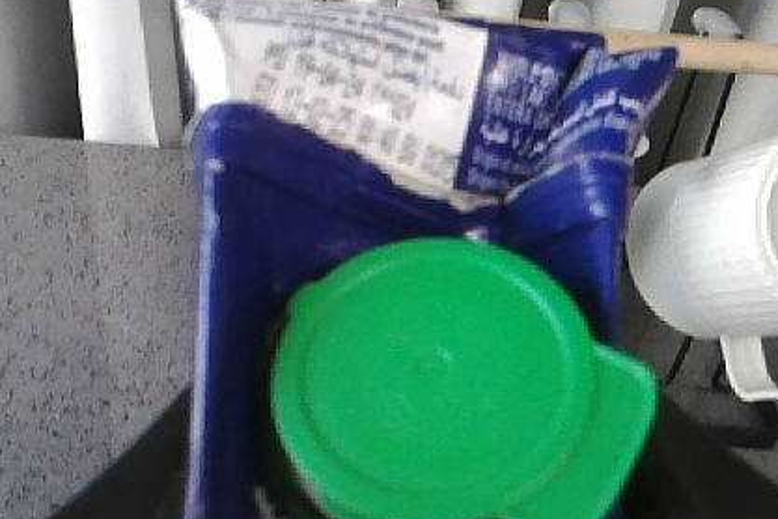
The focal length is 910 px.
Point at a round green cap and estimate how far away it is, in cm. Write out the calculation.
Pixel: (452, 409)
Opposite edges: (273, 406), (653, 382)
Size in the image = sqrt((653 - 273)^2 + (406 - 382)^2) = 381 px
Real size ≈ 3.3 cm
Depth = focal length * real size / size in the image = 910 * 3.3 / 381 = 7.9 cm
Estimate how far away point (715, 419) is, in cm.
43.3
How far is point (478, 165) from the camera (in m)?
0.093
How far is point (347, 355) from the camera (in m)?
0.080
